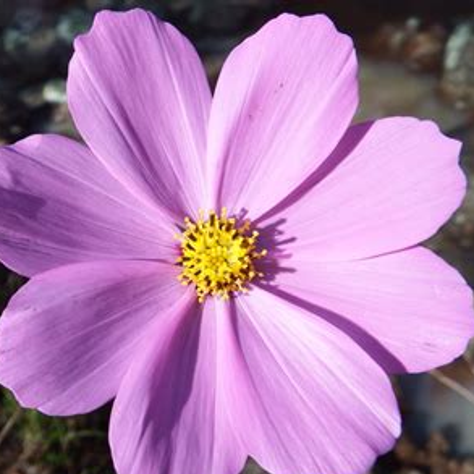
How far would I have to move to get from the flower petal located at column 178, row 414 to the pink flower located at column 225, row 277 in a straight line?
about 0.023 metres

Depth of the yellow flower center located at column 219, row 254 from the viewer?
about 0.166 metres

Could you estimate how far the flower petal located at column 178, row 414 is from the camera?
about 0.157 metres

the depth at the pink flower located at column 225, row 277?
about 0.169 metres

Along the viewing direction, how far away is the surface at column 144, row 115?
about 0.163 metres

